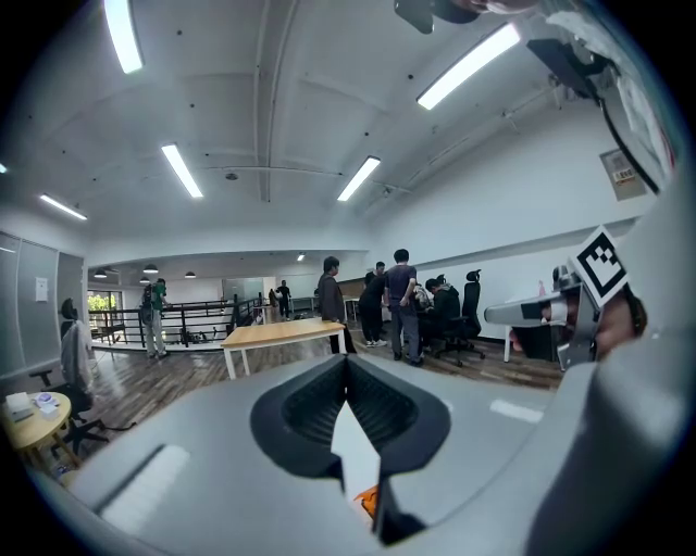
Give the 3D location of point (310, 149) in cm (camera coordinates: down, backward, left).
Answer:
(-189.4, -206.7, 50.3)

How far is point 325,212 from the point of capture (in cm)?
359.0

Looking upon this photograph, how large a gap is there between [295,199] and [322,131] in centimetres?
172.1

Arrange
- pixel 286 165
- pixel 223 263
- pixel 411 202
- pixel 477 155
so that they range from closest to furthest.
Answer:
1. pixel 477 155
2. pixel 286 165
3. pixel 411 202
4. pixel 223 263

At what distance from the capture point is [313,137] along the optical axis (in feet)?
6.108

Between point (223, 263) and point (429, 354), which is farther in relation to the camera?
point (223, 263)

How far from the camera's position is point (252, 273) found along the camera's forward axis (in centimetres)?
427.4

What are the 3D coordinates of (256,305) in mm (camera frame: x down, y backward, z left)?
(822, -4153, 2416)

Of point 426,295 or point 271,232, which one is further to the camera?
point 271,232

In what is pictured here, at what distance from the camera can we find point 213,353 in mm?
2401

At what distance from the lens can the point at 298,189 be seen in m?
2.987

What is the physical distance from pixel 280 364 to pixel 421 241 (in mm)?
3061

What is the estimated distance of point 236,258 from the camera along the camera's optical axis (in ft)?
13.498

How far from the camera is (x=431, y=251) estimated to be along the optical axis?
262.4cm

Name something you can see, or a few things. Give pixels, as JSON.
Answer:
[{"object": "pack", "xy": [368, 502]}]

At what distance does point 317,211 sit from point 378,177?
4.975 feet

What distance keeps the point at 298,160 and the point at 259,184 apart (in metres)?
0.870

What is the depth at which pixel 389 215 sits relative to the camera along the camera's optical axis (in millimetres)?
3408
